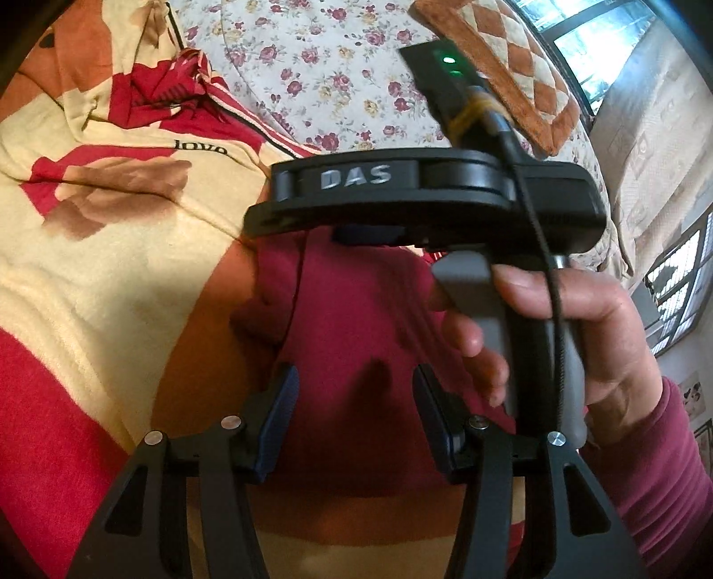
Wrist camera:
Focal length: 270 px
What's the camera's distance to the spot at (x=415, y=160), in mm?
78 mm

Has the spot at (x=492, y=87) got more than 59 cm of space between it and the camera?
No

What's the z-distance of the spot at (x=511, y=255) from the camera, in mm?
103 mm

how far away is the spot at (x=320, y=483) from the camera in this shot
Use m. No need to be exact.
0.11 m

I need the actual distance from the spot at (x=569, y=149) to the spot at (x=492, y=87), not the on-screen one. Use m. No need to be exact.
0.26 m

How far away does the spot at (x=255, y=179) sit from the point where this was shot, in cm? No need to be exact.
23 cm

